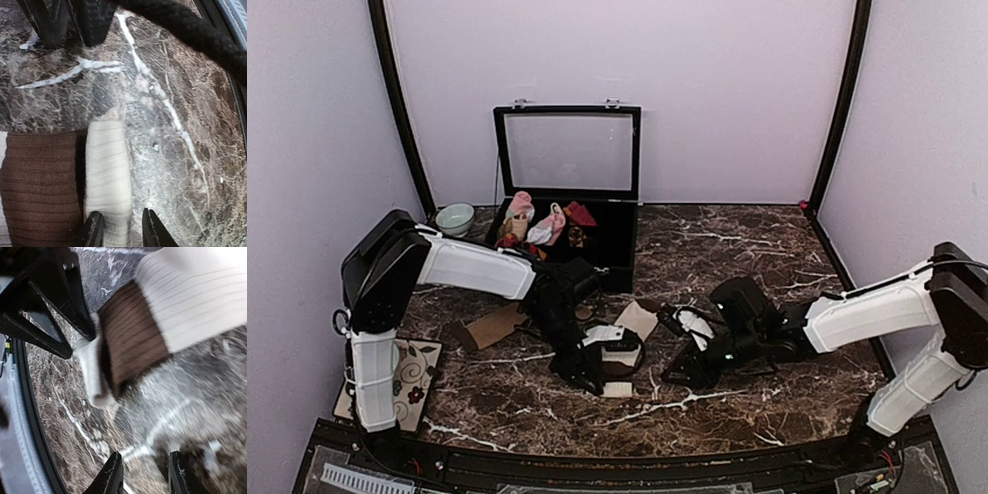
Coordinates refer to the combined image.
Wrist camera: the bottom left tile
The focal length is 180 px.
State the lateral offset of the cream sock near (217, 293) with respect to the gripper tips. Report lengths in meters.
Just about 0.044 meters to the right.

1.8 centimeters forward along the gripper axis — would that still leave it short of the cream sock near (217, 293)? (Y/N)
Y

